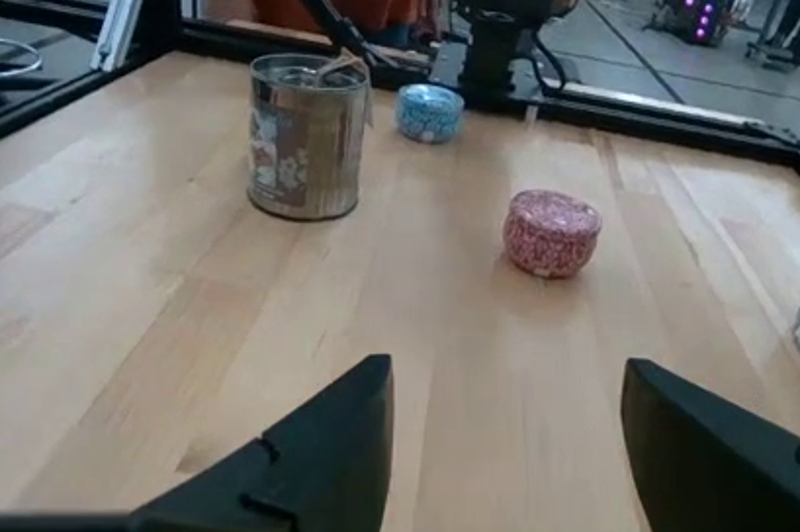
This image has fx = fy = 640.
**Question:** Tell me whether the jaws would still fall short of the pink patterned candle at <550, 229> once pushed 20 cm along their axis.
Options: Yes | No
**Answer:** Yes

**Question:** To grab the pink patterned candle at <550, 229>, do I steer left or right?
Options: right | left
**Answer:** right

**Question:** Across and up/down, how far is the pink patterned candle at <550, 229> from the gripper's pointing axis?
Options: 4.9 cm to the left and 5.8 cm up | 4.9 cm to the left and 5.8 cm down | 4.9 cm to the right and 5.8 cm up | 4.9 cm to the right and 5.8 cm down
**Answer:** 4.9 cm to the right and 5.8 cm down

